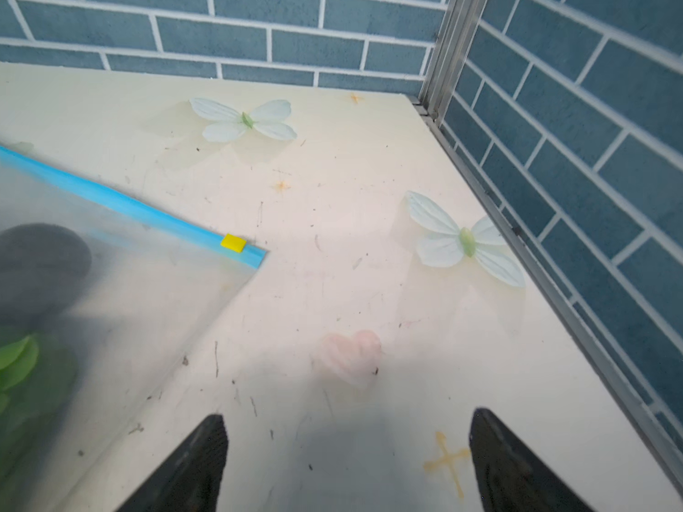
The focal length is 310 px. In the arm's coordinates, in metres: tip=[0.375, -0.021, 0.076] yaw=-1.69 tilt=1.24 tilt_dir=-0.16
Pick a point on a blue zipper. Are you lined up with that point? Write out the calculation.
Blue zipper: at (88, 186)
Spot straight below the gripper: (322, 474)
Error right in the image ≈ -0.171 m
Error up in the image ≈ 0.151 m
Image right, in the arm's axes = (cos(yaw), sin(yaw)) = (cos(-1.69), sin(-1.69)) = (-0.119, -0.993)
Image up, in the arm's axes = (-sin(yaw), cos(yaw)) = (0.993, -0.119)
Move = error right × image right + error up × image up = -0.171 × (-0.119, -0.993) + 0.151 × (0.993, -0.119) = (0.170, 0.152) m
Target = tip + move = (0.375, -0.021) + (0.170, 0.152) = (0.545, 0.131) m
Distance to move = √(0.170² + 0.152²) = 0.228 m
Lined up (within 0.02 m)? 0.228 ≥ 0.02, so no
